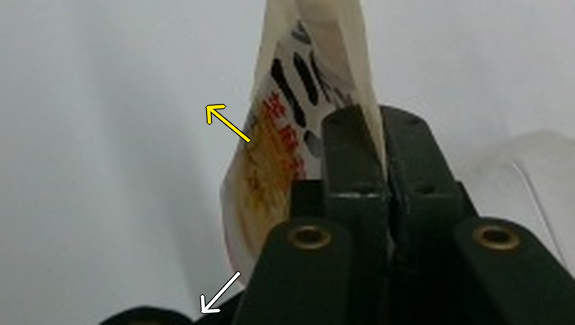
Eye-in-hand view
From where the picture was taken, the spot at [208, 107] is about 347 mm away.
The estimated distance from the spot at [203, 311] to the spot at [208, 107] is 124 mm.
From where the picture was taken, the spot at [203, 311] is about 324 mm away.
